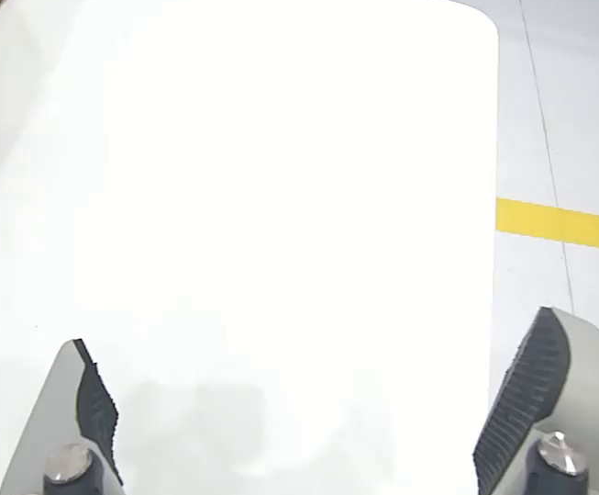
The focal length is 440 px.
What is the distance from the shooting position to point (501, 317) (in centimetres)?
89.5

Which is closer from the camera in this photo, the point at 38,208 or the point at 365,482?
the point at 365,482

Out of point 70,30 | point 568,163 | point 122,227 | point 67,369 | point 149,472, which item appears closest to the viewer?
point 67,369

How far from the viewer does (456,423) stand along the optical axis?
0.222 metres

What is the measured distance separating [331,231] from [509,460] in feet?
0.655

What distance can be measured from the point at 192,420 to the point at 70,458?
0.482ft

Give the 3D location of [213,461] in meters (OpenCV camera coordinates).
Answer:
(-0.043, 0.103, 0.207)

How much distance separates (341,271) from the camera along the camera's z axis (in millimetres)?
259

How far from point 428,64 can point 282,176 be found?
159mm

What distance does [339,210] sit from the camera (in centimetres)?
27.8

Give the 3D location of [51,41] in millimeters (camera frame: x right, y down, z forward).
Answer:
(-175, -144, 327)

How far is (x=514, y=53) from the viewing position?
1363mm

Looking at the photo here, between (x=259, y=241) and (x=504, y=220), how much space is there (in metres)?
0.917

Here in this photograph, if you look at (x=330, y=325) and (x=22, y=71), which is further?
(x=22, y=71)

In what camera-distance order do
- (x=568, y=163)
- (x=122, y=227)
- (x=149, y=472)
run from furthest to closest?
1. (x=568, y=163)
2. (x=122, y=227)
3. (x=149, y=472)

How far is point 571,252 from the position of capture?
996 mm

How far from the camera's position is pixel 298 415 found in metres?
0.219

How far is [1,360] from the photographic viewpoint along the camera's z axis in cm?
22.5

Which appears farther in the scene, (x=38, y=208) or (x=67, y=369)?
(x=38, y=208)

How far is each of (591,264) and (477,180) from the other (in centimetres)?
88.7

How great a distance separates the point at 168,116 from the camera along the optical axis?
0.995 ft

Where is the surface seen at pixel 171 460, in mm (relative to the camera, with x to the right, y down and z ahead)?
(-62, 102, 206)

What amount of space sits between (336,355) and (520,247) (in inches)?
35.47
